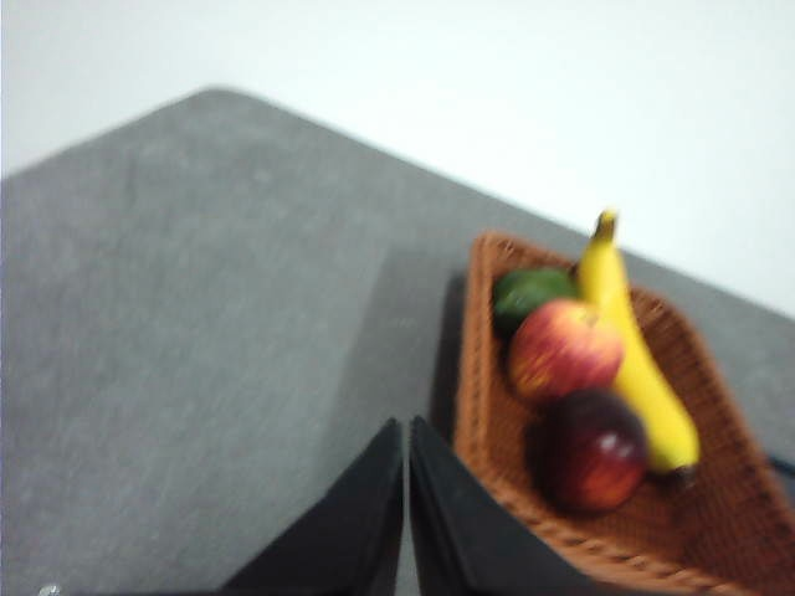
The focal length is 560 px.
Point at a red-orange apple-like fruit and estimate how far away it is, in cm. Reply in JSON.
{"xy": [564, 350], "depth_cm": 35.4}
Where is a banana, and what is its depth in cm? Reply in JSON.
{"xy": [641, 384], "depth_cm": 38.6}
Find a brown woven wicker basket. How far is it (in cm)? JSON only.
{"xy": [718, 537], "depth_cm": 31.7}
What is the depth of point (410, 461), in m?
0.120
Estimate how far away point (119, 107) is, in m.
0.727
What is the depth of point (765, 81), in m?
0.643
